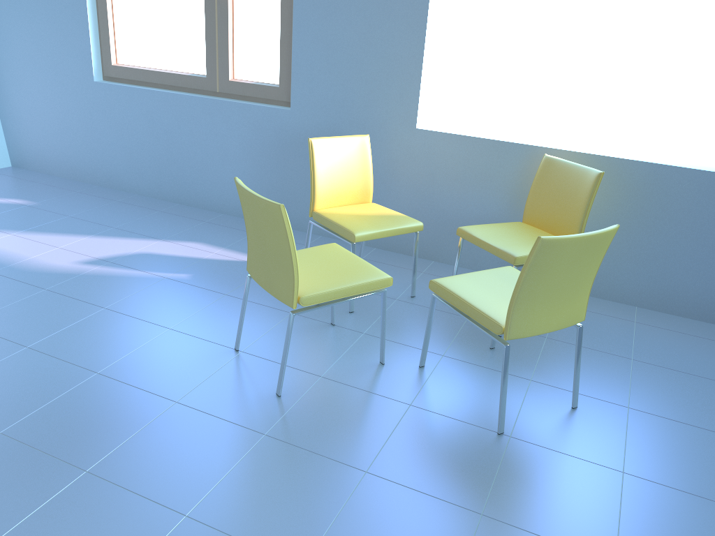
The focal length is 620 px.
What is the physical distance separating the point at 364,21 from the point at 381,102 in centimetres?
41

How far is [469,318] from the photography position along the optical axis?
2.12 m

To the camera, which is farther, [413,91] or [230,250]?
[230,250]

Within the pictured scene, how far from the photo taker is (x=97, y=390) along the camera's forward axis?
7.00ft

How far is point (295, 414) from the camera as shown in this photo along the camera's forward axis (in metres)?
2.08

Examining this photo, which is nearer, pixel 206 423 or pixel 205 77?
pixel 206 423

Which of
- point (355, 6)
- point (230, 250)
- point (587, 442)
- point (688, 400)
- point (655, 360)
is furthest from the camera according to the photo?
point (230, 250)

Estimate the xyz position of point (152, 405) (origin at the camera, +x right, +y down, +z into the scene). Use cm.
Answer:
(-69, 46, 207)

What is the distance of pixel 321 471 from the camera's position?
1.84m

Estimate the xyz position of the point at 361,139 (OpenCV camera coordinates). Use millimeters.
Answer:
(19, -631, 3035)

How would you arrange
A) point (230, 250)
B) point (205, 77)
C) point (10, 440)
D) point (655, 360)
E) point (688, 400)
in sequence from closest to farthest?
point (10, 440)
point (688, 400)
point (655, 360)
point (230, 250)
point (205, 77)

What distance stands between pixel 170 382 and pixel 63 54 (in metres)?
2.89

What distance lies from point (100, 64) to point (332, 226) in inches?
91.1

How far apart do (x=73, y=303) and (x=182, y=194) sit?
4.88 ft

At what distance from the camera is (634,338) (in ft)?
9.08

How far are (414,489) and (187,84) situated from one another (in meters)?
2.95

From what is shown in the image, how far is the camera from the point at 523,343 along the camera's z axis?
2.65 meters

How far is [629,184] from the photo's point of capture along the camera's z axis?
2.91 meters

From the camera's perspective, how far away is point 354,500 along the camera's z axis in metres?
1.74

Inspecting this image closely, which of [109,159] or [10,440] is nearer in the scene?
[10,440]

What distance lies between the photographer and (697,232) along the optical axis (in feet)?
9.36

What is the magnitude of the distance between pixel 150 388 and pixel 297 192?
1782mm

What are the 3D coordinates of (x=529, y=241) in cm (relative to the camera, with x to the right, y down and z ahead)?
(76, -12, 274)
